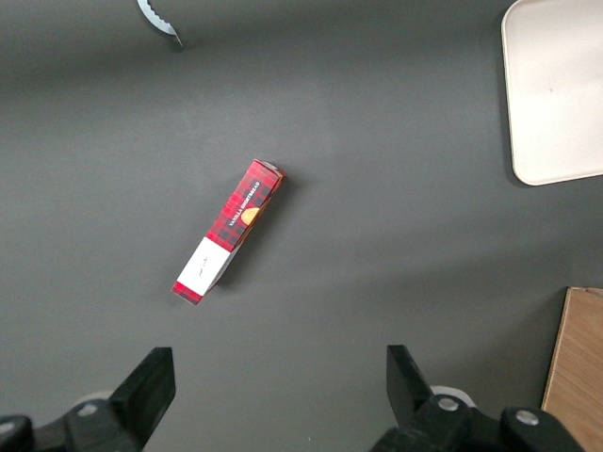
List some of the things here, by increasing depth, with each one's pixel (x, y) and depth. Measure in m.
red plaid box: [228, 232], 0.463 m
white tray: [553, 49], 0.508 m

